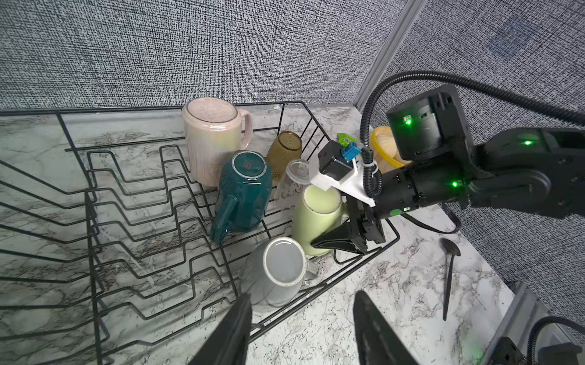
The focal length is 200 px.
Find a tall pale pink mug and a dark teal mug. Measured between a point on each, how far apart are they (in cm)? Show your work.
Tall pale pink mug: pixel (212, 117), depth ≈ 29.4 cm
Dark teal mug: pixel (244, 189), depth ≈ 26.0 cm
Gap in the image plane ≈ 11.2 cm
Depth gap = 29.4 − 26.0 = 3.4 cm
Distance = √(gap in the image plane² + depth gap²) = √(11.2² + 3.4²) = 11.7 cm
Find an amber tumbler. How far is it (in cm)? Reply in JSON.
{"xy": [285, 150], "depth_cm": 37.2}
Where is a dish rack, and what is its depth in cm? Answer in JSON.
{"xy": [141, 283], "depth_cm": 27.4}
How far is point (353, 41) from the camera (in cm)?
61.5
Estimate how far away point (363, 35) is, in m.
0.61
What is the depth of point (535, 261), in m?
0.49
